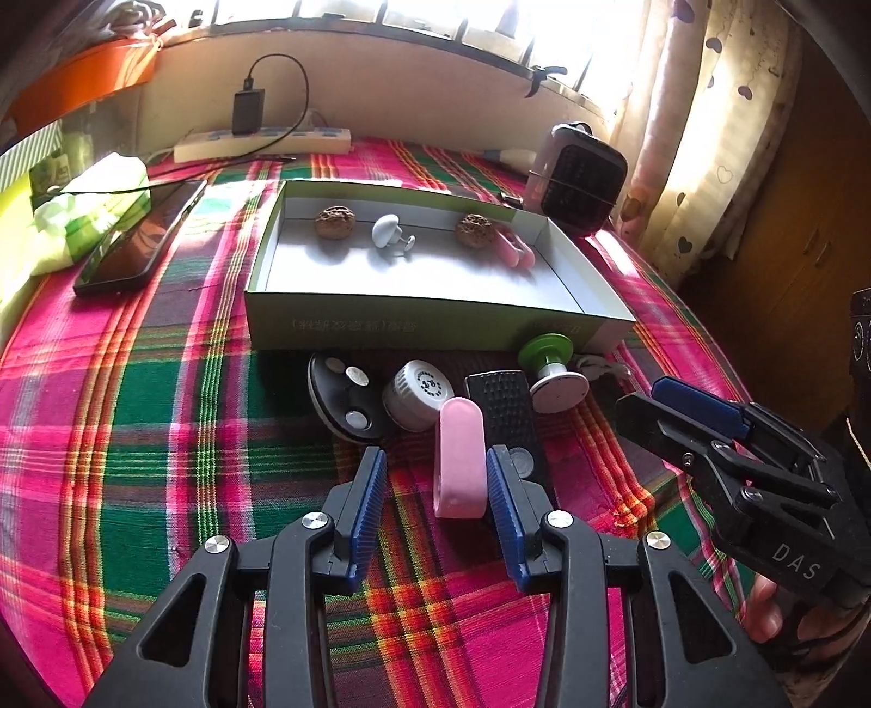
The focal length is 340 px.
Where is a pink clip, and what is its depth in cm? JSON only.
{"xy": [461, 468], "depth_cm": 12.0}
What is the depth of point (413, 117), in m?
0.460
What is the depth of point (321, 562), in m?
0.066
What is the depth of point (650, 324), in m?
0.295
